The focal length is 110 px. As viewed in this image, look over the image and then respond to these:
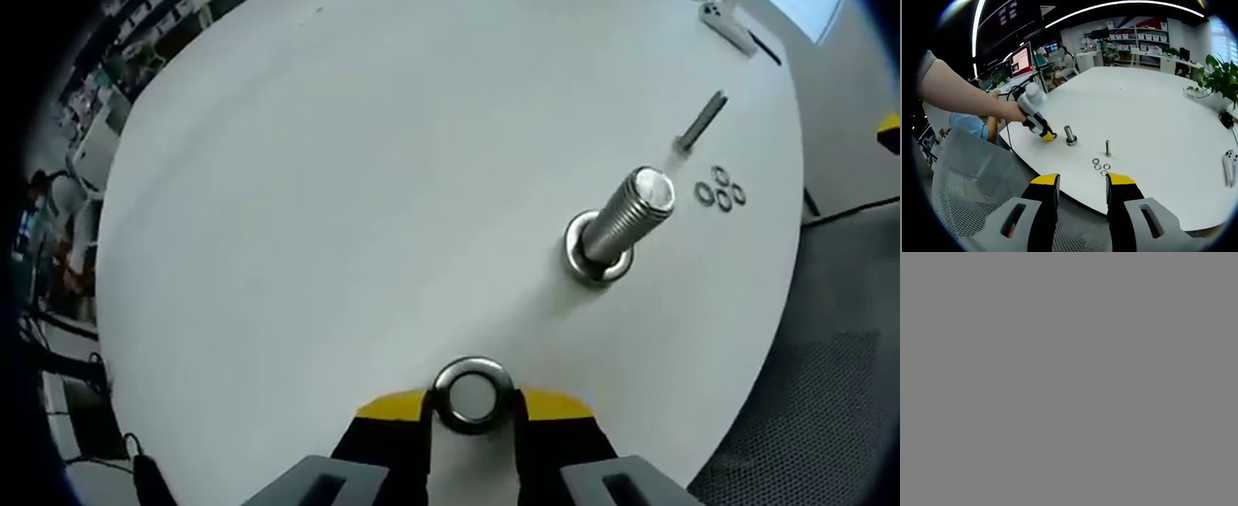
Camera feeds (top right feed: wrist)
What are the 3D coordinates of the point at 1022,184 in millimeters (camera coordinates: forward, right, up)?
(277, -174, -183)

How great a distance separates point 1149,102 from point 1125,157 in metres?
0.330

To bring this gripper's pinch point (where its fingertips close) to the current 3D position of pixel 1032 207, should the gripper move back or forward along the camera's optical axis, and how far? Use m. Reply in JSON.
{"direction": "back", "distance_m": 0.077}

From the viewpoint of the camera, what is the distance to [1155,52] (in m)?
1.930

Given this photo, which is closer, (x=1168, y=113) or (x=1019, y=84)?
(x=1168, y=113)

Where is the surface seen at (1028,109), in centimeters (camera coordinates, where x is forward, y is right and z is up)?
(28.0, -13.8, 4.4)

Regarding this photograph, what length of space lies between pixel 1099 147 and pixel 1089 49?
17.427 ft

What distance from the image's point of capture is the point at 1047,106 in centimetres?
60.6

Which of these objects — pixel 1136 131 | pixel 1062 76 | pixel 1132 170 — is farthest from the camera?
pixel 1062 76

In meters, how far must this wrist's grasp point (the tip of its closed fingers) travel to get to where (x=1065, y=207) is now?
0.166

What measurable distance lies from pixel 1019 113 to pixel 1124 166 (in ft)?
1.054

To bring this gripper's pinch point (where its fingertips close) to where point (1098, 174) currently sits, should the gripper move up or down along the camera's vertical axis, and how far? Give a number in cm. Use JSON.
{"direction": "down", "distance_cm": 6.8}

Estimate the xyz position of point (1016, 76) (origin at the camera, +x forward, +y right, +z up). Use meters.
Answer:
(0.786, -0.537, 0.426)

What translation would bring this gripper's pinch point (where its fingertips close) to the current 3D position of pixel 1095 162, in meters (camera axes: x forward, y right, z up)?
(0.160, 0.036, -0.047)

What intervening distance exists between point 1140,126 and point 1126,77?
54.6 cm

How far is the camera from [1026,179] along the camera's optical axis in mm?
292

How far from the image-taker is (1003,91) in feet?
2.006

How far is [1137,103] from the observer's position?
457mm

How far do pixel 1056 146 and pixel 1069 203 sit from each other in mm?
194

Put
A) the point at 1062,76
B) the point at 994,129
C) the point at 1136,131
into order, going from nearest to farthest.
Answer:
the point at 1136,131
the point at 994,129
the point at 1062,76

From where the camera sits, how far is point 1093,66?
3368 mm

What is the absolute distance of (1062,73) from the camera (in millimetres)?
2360

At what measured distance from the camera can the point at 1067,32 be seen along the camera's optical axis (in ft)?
13.634

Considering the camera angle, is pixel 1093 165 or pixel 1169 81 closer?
pixel 1093 165

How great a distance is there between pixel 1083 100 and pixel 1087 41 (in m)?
5.214

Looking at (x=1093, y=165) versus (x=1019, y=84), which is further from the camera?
(x=1019, y=84)

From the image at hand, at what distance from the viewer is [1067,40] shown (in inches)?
176.33
